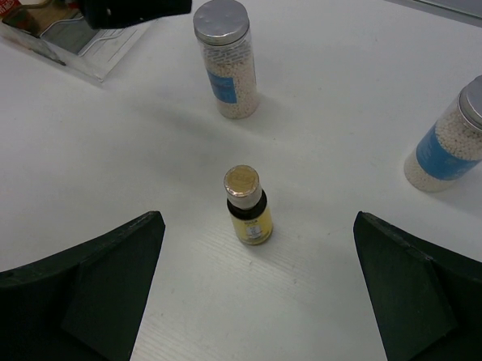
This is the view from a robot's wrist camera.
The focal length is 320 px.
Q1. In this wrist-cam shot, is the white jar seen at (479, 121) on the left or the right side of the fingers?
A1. Right

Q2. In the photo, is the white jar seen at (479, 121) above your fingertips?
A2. Yes

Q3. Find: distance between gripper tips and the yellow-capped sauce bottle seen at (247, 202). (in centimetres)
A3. 10.5 cm

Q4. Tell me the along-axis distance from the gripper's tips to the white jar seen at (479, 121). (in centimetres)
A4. 12.5 cm

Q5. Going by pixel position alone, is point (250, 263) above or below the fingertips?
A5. Below

